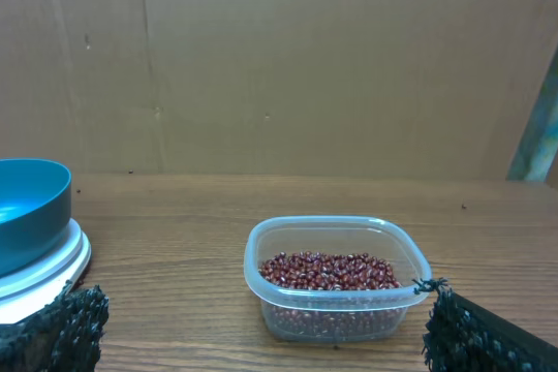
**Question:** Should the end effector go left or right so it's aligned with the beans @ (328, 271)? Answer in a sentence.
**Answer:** Measured against the claw, the beans @ (328, 271) lies right.

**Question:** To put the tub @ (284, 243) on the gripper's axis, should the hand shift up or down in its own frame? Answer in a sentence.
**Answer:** In the gripper frame, pointing straight at the tub @ (284, 243) requires the gripper to move down.

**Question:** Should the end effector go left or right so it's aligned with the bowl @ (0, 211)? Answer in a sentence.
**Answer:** Measured against the claw, the bowl @ (0, 211) lies left.

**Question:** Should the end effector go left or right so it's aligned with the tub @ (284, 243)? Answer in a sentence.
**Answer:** Measured against the claw, the tub @ (284, 243) lies right.

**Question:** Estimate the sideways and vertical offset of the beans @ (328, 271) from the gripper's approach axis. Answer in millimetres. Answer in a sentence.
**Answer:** The alignment correction needed for the beans @ (328, 271) in the gripper frame is 53 mm to the right and 138 mm down.

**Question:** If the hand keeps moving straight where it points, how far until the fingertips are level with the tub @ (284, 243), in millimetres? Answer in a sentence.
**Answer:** Projected onto the approach axis, the distance from the fingertips to the tub @ (284, 243) comes to 224 mm.

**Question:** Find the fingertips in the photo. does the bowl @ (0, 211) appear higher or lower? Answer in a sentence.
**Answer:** The bowl @ (0, 211) is higher in the photo.

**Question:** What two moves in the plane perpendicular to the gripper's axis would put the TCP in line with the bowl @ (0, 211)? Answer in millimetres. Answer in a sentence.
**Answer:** To center the bowl @ (0, 211) on the tool axis, the gripper moves 322 mm to the left and 121 mm down.

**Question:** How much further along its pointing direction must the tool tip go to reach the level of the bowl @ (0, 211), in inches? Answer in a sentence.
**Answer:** Measured along the approach axis, the fingertips are short of the bowl @ (0, 211) by 10.7 in.

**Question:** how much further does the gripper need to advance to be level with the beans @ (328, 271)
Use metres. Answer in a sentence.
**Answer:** Along the gripper's pointing direction, the beans @ (328, 271) lies ahead of the fingertips by 0.187 m.

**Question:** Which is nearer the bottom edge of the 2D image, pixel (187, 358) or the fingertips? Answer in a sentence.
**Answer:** Pixel (187, 358) is closer to the bottom edge than the fingertips.

